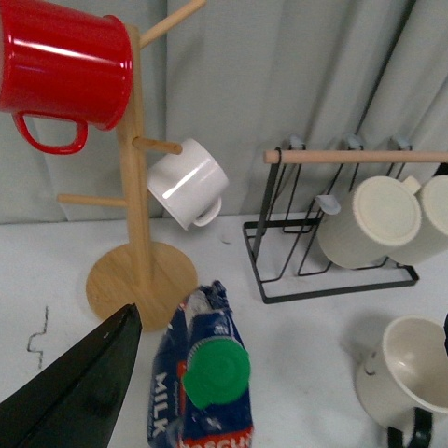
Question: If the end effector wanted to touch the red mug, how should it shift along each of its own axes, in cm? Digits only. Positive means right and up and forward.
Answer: -11.9, 4.8, 15.1

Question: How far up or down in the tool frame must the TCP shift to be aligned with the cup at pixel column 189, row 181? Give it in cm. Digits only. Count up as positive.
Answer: -6.7

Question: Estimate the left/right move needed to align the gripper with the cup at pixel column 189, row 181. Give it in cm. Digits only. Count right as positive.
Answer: -6.8

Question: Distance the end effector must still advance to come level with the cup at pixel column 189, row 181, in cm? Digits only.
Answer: 25.0

